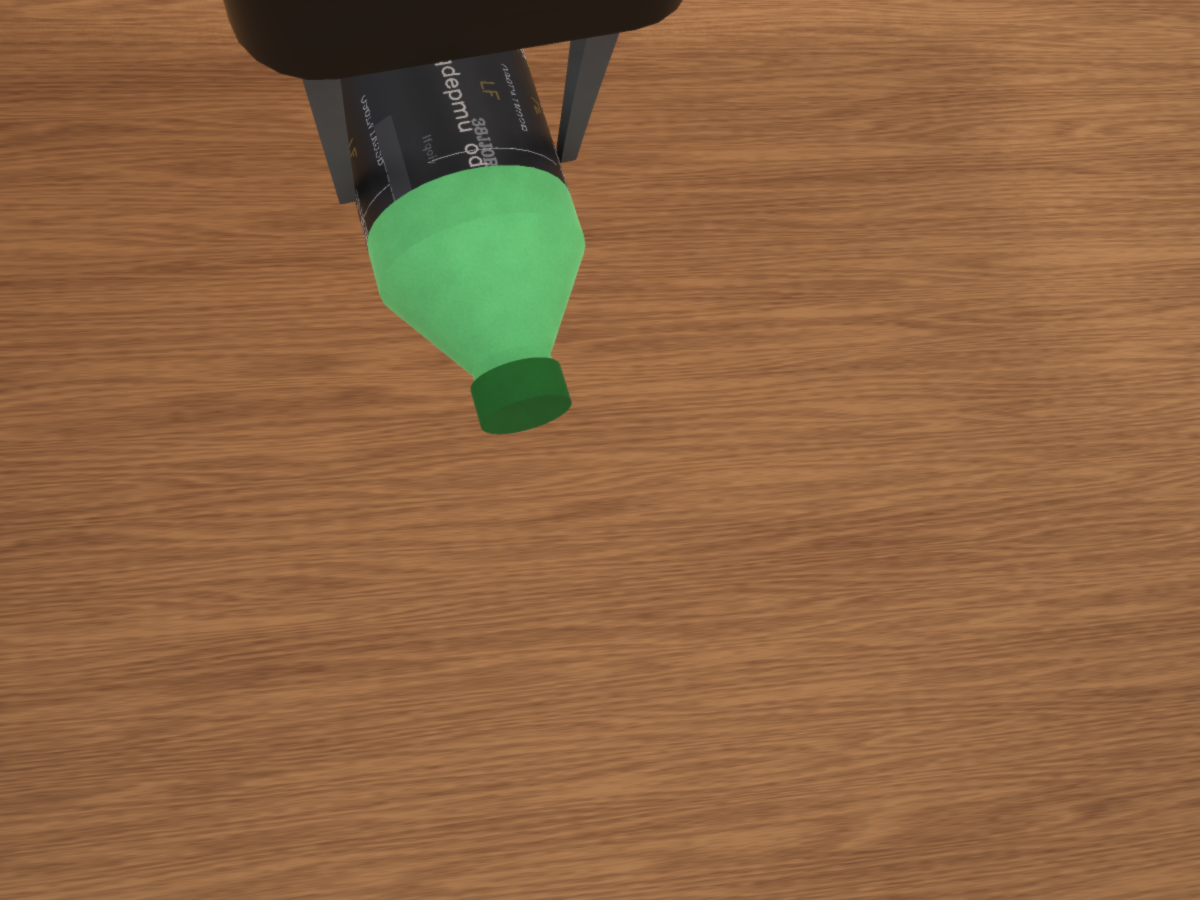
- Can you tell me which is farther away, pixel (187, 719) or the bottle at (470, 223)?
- pixel (187, 719)
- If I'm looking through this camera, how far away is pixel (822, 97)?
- 140.1 centimetres
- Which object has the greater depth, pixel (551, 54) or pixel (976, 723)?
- pixel (551, 54)
